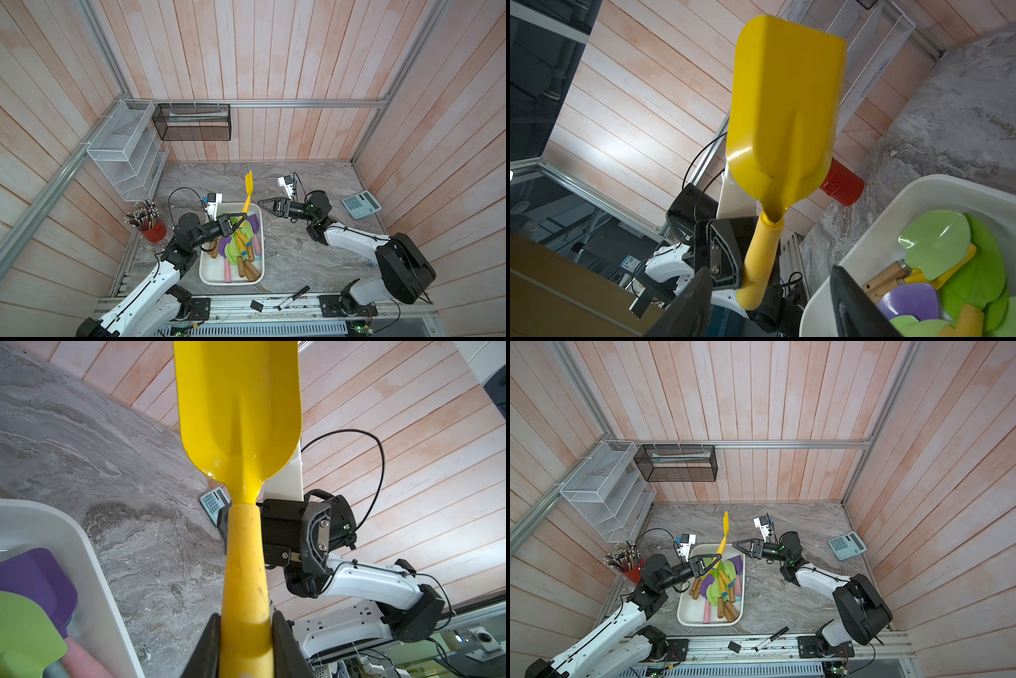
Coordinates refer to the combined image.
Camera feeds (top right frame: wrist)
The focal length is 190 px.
Operator: gripper pushed 0.07 metres where it points... still short of the shovel at 785,103? (Y/N)
Robot: N
Operator: what correction lines the end effector up with the shovel at 785,103? horizontal and vertical
Report lengths in metres. A rough figure will do.
Robot: right by 0.01 metres, up by 0.07 metres
